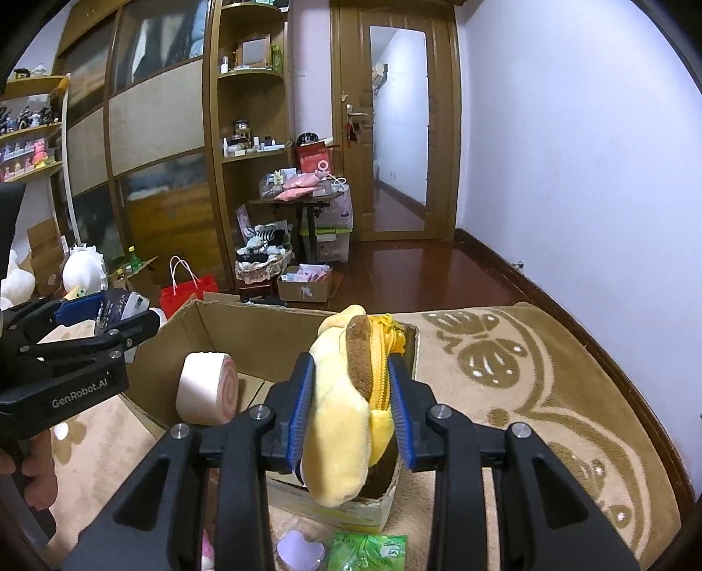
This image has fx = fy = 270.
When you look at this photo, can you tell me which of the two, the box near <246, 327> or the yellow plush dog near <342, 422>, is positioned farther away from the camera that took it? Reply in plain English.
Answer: The box is farther.
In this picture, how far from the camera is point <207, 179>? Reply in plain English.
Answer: Roughly 115.9 cm.
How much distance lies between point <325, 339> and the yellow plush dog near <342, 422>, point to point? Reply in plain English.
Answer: They're about 4.9 cm apart.
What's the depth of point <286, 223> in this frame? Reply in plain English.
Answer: That's 144.4 cm.
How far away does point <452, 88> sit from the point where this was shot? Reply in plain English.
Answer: Looks like 142.4 cm.
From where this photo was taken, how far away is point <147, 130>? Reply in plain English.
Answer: Depth: 88.6 cm.
